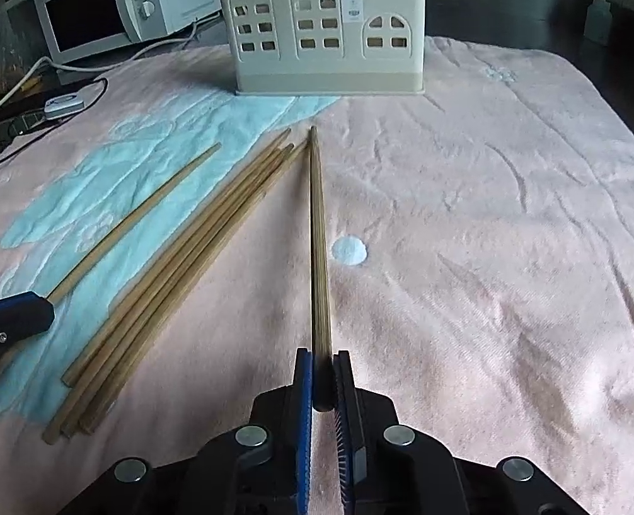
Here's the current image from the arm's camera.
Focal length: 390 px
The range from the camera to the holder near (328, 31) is 0.312 m.
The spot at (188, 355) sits 0.169 m from the camera.
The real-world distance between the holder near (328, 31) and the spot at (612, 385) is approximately 0.342 m.
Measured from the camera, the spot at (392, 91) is 0.345 m away.
